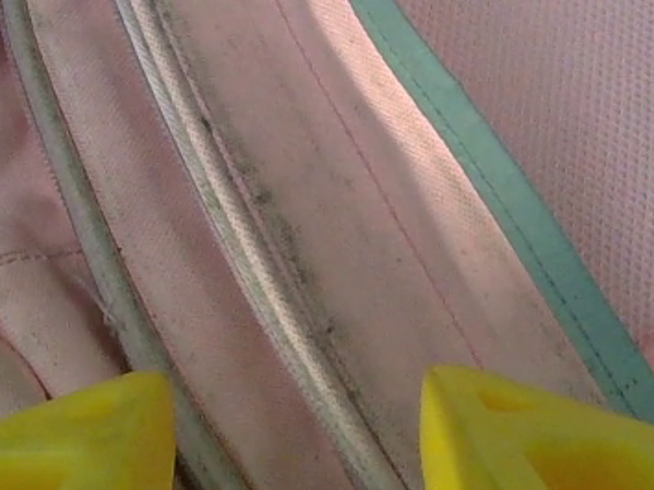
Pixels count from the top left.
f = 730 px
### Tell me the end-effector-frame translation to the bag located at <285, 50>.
Left: 0.1 centimeters, up: 2.1 centimeters, forward: 7.6 centimeters.

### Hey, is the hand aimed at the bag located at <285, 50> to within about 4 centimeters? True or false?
True.

